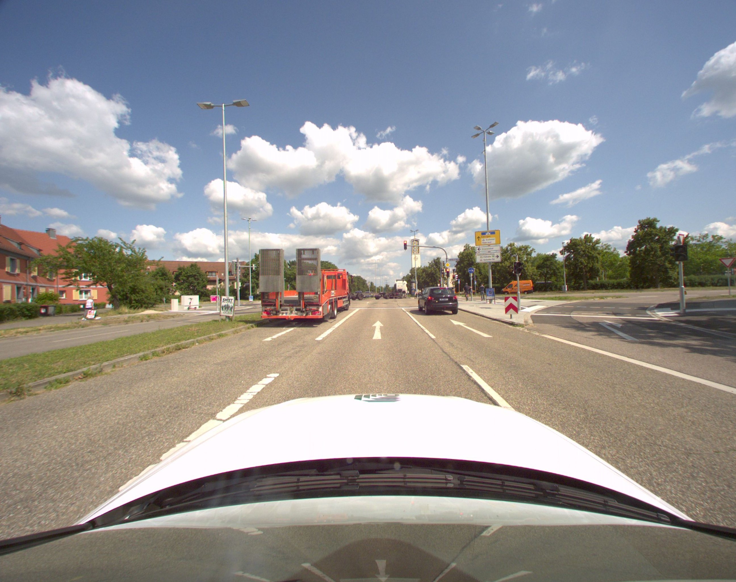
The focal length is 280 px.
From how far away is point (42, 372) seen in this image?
4888 mm

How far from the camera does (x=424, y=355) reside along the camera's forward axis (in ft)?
20.6

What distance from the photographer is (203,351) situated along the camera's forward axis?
7.10 m

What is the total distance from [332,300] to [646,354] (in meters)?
11.0

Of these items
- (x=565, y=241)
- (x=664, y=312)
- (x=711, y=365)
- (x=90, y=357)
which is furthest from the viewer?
(x=565, y=241)

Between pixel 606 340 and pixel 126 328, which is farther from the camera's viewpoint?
pixel 126 328

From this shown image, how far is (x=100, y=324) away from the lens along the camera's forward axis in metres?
15.9

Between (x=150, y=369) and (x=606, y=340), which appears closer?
(x=150, y=369)

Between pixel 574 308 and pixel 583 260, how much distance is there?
37.1m

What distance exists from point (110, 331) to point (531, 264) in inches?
2307

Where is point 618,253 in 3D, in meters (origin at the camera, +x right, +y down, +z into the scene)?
(58.94, -8.55, 66.12)

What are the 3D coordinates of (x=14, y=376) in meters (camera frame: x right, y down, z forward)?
(-6.12, 1.46, 4.69)

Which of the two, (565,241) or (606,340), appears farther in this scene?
(565,241)

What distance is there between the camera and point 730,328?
28.1ft

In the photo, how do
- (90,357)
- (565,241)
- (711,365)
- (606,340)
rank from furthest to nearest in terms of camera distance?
(565,241), (606,340), (90,357), (711,365)

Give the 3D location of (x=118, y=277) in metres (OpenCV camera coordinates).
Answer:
(-21.25, -1.00, 23.02)

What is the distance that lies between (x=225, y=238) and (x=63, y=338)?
293 inches

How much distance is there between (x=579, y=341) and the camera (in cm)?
748

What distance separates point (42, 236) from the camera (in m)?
37.4

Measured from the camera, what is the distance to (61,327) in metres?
14.4

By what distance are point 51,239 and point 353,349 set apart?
179ft

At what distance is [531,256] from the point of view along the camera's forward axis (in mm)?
51634

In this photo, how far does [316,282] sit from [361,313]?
6.75 m
